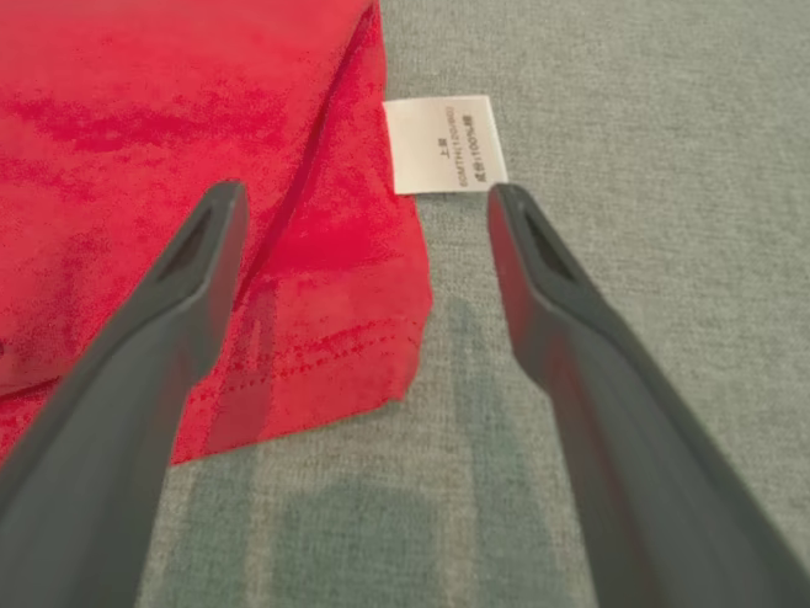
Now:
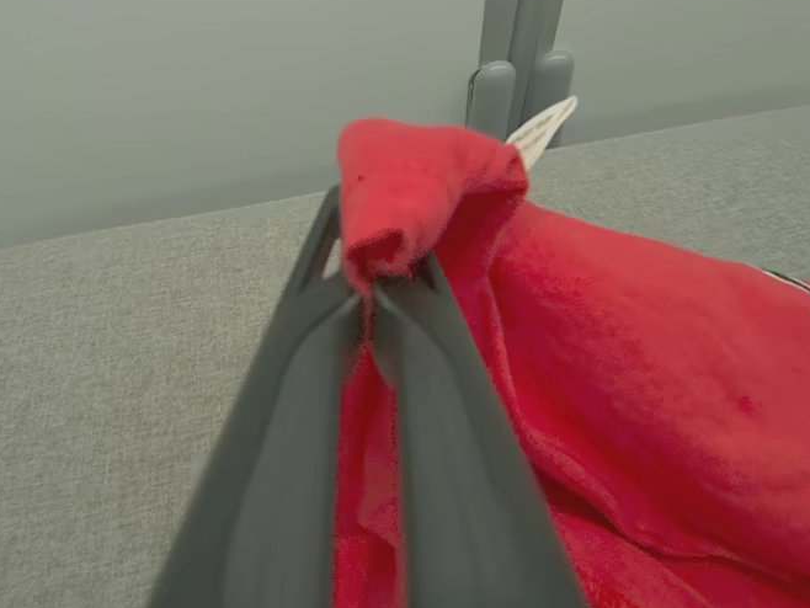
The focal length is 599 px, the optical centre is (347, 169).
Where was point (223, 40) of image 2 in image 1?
out of view
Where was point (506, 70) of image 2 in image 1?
out of view
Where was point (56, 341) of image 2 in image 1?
[417, 7]
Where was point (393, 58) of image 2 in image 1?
out of view
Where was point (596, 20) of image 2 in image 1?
out of view
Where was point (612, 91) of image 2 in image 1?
out of view
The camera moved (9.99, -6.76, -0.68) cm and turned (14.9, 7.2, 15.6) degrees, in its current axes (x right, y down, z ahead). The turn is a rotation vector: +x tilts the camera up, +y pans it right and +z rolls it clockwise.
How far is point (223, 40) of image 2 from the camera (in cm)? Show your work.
Match in image 1: out of view, so can't triangulate
Estimated depth ≈ 48.9 cm
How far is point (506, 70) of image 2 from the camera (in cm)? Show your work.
Match in image 1: out of view, so can't triangulate
Estimated depth ≈ 55.3 cm
